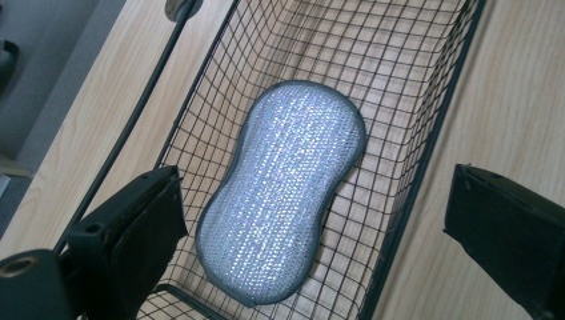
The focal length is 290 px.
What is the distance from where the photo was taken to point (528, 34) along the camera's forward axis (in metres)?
0.210

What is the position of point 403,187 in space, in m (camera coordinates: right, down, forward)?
(0.087, 0.019, 0.208)

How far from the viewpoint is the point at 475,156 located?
0.666 feet

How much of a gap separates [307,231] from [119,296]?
15.8cm

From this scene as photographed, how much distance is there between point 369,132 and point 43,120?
1468 mm

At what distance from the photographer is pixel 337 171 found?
214 millimetres

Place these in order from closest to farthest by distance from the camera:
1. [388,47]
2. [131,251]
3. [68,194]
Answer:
[131,251] → [388,47] → [68,194]

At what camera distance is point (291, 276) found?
0.203m

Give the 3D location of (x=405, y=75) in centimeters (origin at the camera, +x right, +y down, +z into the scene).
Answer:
(9.8, -6.8, 22.9)

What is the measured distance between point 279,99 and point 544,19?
201mm

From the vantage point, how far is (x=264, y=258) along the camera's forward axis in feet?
0.684

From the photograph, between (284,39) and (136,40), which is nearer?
(284,39)

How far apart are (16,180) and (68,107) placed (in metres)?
0.345

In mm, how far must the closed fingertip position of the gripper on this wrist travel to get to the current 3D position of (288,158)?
109

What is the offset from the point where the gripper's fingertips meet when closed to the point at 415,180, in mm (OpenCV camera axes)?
(52, 2, 21)

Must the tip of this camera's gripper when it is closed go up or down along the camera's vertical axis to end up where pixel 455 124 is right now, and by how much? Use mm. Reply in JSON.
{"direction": "up", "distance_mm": 34}

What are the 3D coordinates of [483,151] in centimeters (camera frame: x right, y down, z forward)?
(14.1, -0.6, 20.2)

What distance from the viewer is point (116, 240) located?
61 mm

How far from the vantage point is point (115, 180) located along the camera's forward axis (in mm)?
292

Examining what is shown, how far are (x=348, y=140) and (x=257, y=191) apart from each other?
3.08 inches

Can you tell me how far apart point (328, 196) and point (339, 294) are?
7.0 cm

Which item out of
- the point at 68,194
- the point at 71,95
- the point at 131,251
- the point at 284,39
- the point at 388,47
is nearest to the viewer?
the point at 131,251

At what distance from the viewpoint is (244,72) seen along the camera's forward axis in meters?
0.273

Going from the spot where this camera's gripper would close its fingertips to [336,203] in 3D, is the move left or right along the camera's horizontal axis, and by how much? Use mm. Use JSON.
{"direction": "right", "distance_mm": 32}

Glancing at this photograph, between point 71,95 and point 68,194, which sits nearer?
point 68,194

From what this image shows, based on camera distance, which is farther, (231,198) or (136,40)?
(136,40)

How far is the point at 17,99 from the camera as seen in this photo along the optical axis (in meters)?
1.287
